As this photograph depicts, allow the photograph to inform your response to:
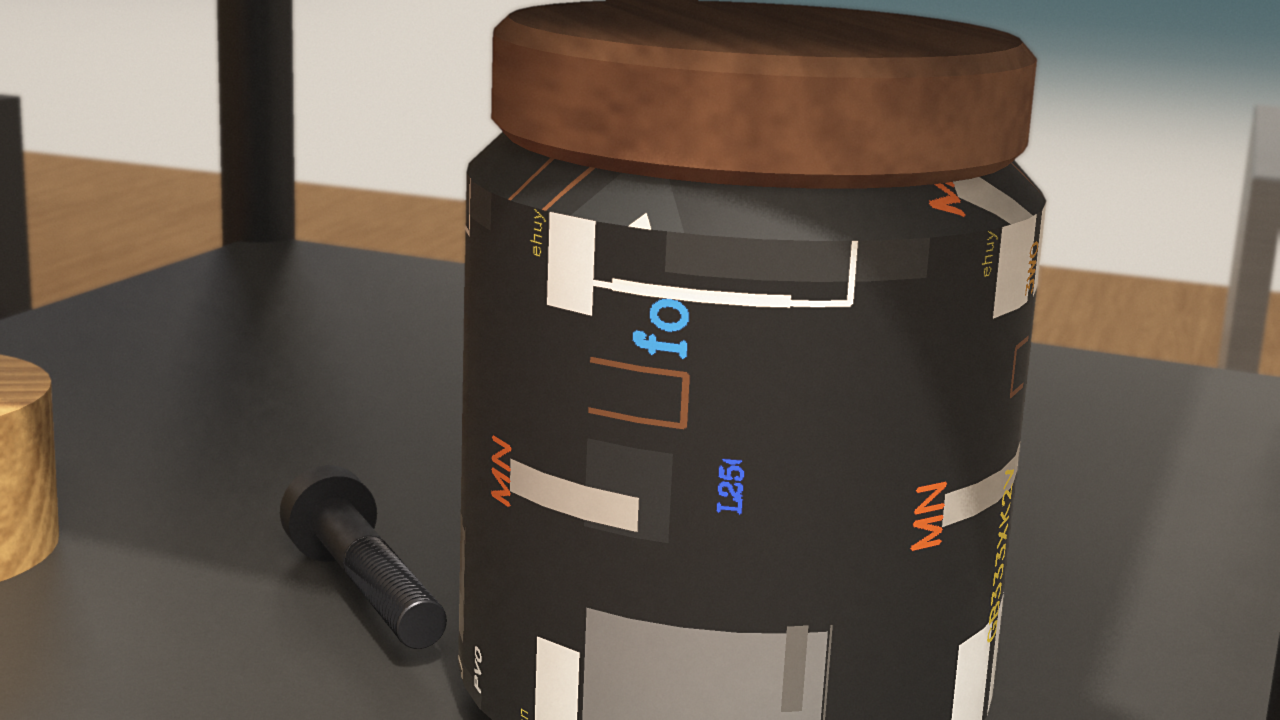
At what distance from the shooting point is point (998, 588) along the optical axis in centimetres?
23.7

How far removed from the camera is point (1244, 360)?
7.758 feet

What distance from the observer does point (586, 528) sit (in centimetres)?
21.6

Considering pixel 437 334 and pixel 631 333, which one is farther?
pixel 437 334

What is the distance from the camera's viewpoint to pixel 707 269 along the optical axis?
0.202m

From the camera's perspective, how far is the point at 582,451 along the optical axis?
0.214 meters

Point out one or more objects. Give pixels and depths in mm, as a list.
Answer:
- bolt [344,532]: 284 mm

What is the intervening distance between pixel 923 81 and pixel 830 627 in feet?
0.217

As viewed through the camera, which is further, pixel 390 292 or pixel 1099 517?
pixel 390 292

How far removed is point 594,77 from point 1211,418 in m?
0.238

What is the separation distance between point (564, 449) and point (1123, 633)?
0.382 ft

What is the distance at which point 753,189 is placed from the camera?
0.204 metres

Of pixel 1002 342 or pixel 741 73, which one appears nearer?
pixel 741 73

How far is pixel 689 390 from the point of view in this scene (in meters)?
0.206

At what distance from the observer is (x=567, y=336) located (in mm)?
212

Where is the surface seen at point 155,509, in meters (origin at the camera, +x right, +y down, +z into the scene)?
(-0.087, 0.027, 0.319)

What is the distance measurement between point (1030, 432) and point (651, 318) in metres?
0.196

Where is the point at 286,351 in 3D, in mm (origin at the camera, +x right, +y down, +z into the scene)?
(-83, -2, 417)
